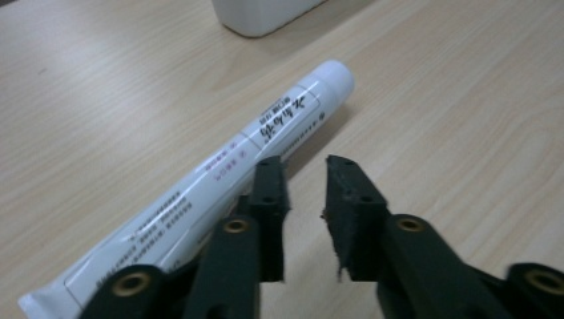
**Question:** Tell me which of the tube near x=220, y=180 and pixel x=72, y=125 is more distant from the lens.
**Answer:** pixel x=72, y=125

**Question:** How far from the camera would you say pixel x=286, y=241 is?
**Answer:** about 147 mm

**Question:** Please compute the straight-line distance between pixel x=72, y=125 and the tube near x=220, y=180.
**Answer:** about 150 mm

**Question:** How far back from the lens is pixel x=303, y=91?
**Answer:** about 164 mm

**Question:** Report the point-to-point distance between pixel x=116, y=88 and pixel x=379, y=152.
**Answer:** about 212 mm

